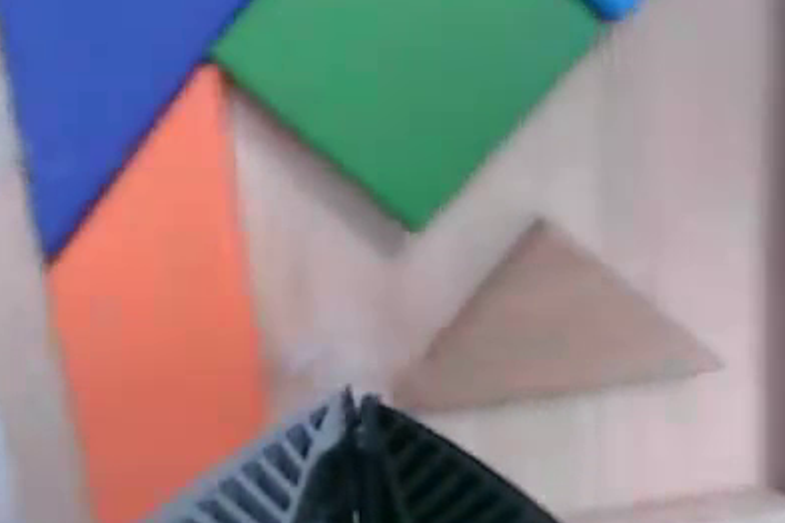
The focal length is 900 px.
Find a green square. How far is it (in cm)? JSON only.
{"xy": [412, 28], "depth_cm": 11.9}
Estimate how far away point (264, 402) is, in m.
0.14
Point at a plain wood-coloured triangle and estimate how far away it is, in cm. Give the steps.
Location: (554, 324)
Opposite edges: (536, 225), (559, 395)
Apparent size = √((559 - 536)² + (395 - 225)²) = 172 px
Actual size ≈ 2.7 cm
Distance from the camera = focal length · actual size / apparent size = 900 · 2.7 / 172 = 14.1 cm
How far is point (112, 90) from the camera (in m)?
0.12
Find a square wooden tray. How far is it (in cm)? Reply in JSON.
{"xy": [726, 98], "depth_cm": 13.1}
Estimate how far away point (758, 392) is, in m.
0.14
